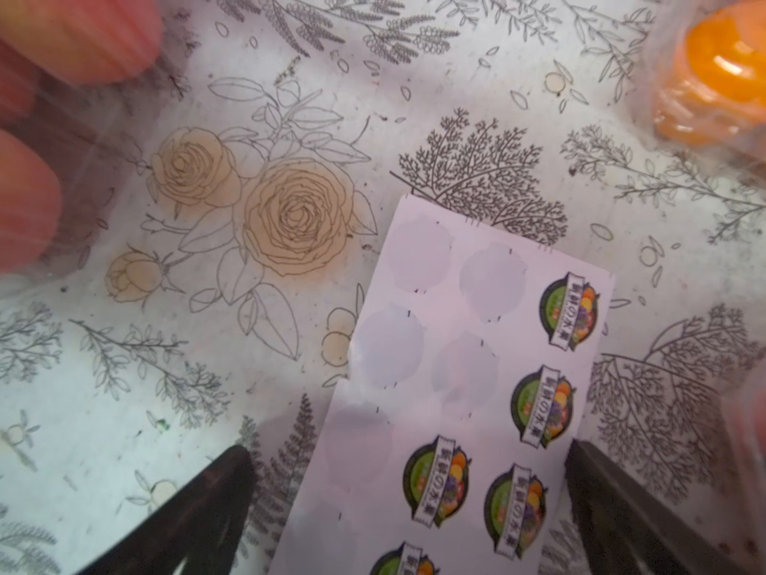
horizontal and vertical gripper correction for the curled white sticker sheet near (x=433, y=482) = 0.7 cm to the right, 0.8 cm down.
